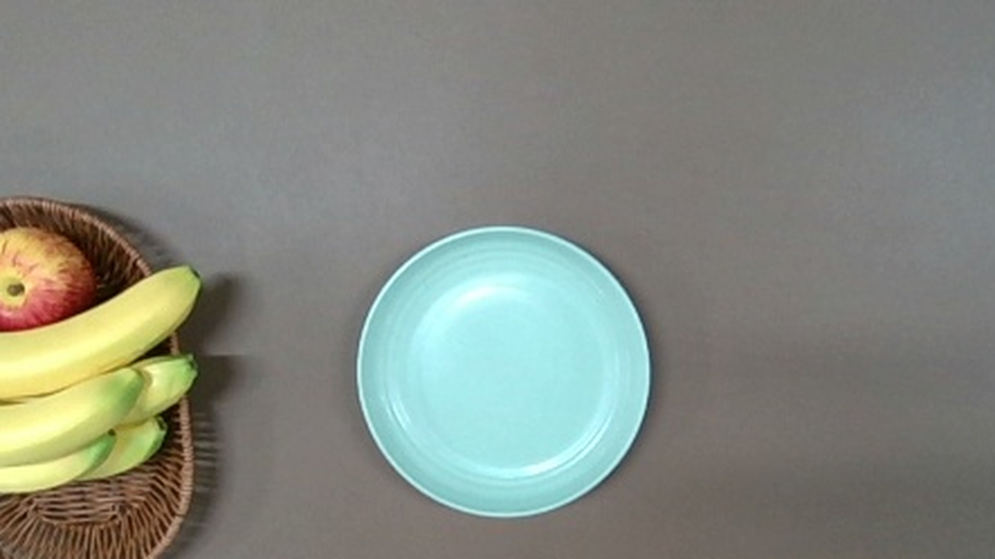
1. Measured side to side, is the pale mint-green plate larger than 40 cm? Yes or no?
no
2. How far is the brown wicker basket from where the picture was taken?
64.6 cm
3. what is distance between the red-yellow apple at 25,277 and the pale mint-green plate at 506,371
31.7 cm
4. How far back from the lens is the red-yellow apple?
55.1 cm
